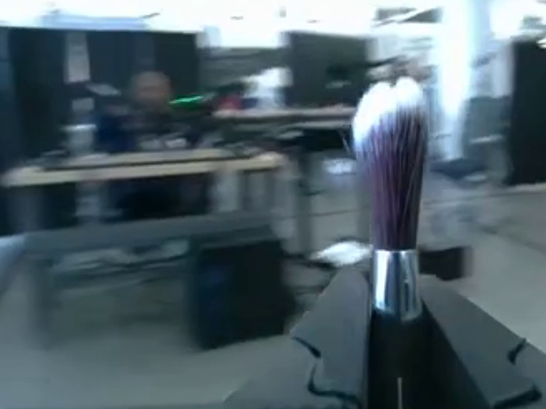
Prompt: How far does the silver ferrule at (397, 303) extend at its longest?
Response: 1.1 cm

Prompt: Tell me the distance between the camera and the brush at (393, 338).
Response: 8.5 cm

